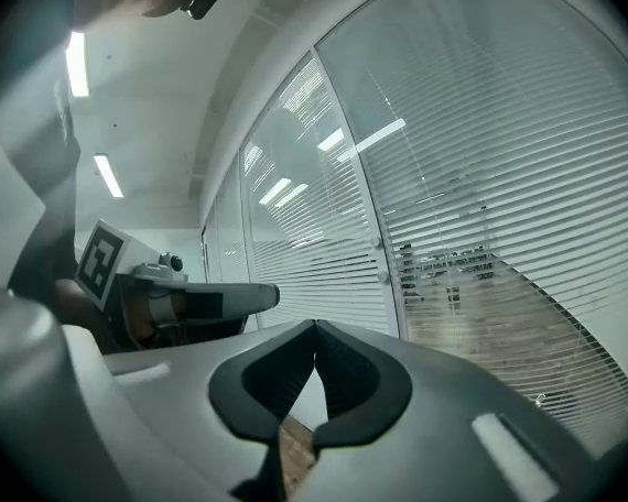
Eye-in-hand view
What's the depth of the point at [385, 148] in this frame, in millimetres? 422 millimetres
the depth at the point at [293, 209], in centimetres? 75.7 centimetres
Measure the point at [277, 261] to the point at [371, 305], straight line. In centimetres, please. 56.2 centimetres
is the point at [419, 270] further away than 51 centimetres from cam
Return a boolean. false
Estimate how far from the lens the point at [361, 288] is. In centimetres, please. 51.3 centimetres
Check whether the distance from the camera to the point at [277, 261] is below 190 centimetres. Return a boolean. true
